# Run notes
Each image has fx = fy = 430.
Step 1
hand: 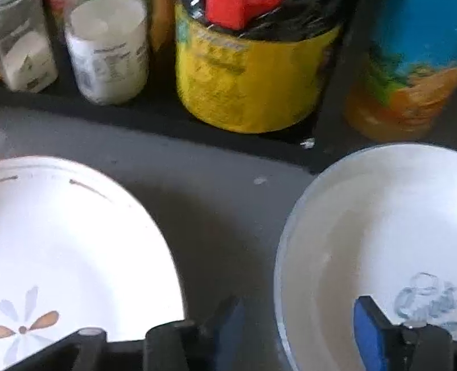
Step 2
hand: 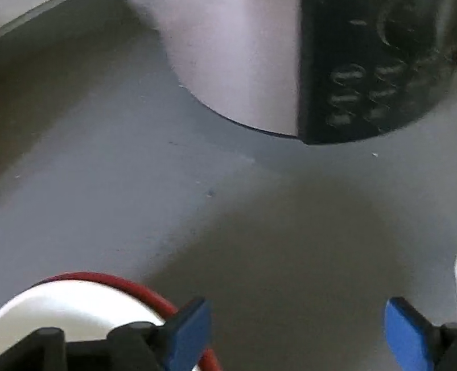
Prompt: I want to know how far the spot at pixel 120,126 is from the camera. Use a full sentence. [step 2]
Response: The distance between the camera and the spot at pixel 120,126 comes out to 37.7 centimeters.

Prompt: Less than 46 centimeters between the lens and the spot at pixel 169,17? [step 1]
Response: Yep

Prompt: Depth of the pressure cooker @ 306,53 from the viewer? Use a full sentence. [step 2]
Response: The pressure cooker @ 306,53 has a depth from the camera of 23.0 centimeters.

